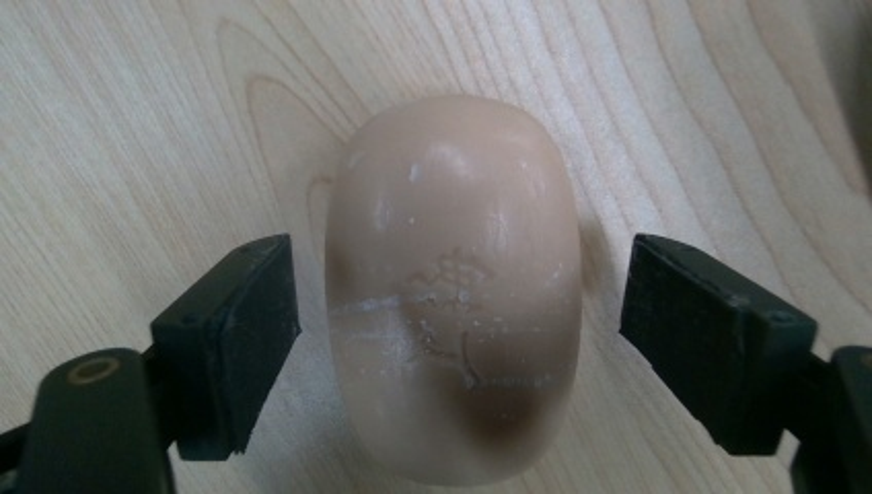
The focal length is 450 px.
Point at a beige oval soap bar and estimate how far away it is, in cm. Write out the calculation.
Pixel: (453, 287)
Opposite edges: (325, 291), (580, 291)
Apparent size = 580 - 325 = 255 px
Actual size ~ 4.9 cm
Depth = focal length * actual size / apparent size = 450 * 4.9 / 255 = 8.6 cm
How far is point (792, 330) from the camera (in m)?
0.06
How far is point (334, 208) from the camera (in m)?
0.09
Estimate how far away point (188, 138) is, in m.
0.12
